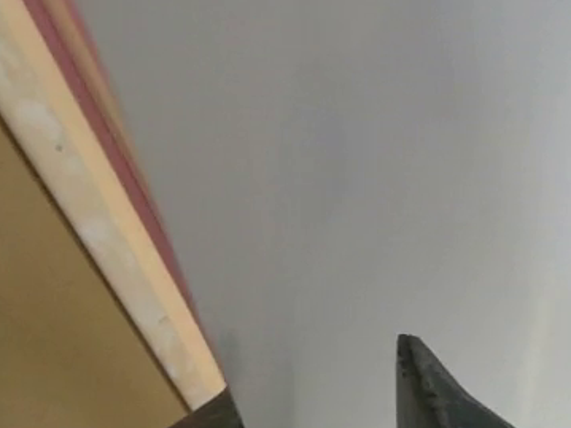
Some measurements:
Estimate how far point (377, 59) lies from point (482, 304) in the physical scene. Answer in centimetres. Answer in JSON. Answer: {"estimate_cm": 9.4}
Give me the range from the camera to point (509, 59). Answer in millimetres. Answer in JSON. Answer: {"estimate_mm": 205}
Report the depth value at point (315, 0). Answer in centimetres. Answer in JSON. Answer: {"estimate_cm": 22.7}
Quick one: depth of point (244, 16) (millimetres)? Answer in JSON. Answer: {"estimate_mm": 241}
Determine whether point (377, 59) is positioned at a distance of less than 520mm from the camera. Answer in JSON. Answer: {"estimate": true}
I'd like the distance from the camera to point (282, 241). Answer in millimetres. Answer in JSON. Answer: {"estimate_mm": 269}
